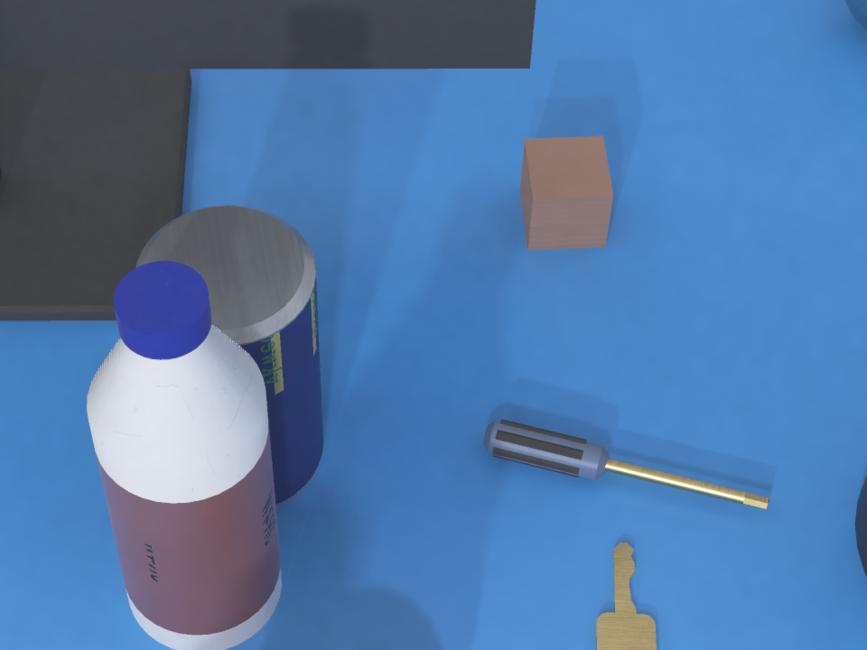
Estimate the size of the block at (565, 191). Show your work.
Actual size ≈ 5.0 cm
Opposite edges: (564, 137), (568, 247)
Apparent size = √((568 − 564)² + (247 − 137)²) = 110 px
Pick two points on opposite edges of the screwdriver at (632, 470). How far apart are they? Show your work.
Actual size ≈ 11.8 cm
Opposite edges: (485, 435), (768, 503)
Apparent size = √((768 − 485)² + (503 − 435)²) = 291 px
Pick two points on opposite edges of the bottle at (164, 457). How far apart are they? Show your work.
Actual size ≈ 5.9 cm
Opposite edges: (98, 464), (270, 448)
Apparent size = √((270 − 98)² + (464 − 448)²) = 173 px
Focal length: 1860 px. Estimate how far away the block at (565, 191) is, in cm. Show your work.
Depth = focal length × actual size / apparent size = 1860 × 5.0 / 110 = 84.5 cm
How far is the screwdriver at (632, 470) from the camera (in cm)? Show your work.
Depth = focal length × actual size / apparent size = 1860 × 11.8 / 291 = 75.4 cm
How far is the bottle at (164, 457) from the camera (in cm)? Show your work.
Depth = focal length × actual size / apparent size = 1860 × 5.9 / 173 = 63.4 cm
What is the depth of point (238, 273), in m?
0.68
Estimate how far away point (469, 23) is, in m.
0.79
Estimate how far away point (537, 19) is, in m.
0.93
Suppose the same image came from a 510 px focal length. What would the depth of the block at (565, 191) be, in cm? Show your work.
Depth = focal length × actual size / apparent size = 510 × 5.0 / 110 = 23.2 cm
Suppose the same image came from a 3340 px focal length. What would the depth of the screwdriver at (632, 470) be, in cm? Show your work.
Depth = focal length × actual size / apparent size = 3340 × 11.8 / 291 = 135.4 cm
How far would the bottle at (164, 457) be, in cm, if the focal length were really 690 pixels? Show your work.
Depth = focal length × actual size / apparent size = 690 × 5.9 / 173 = 23.5 cm
